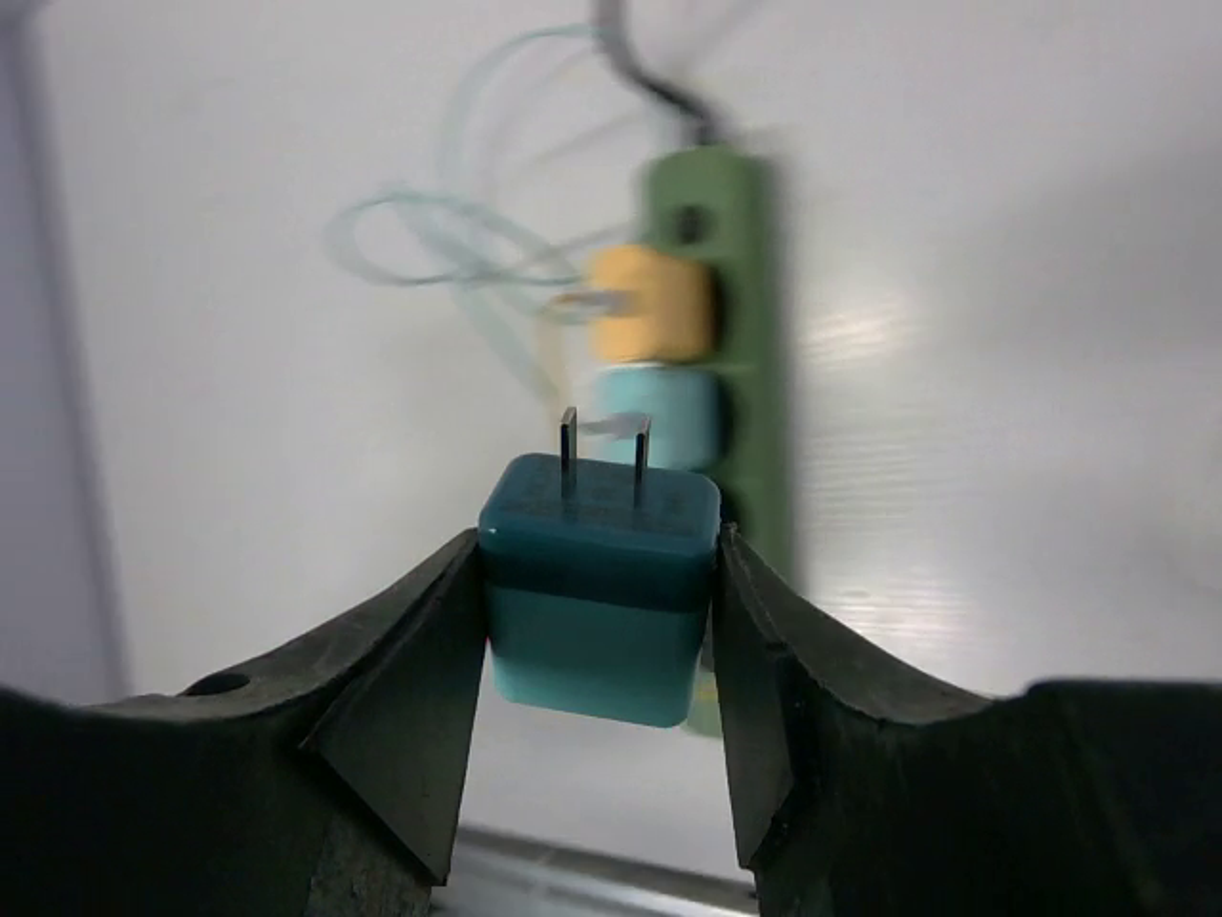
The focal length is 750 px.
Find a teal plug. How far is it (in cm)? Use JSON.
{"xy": [596, 549], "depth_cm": 12.3}
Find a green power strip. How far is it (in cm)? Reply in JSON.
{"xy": [707, 191], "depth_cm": 29.9}
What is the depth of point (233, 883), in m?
0.059
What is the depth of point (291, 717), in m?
0.062
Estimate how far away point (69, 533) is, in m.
0.697
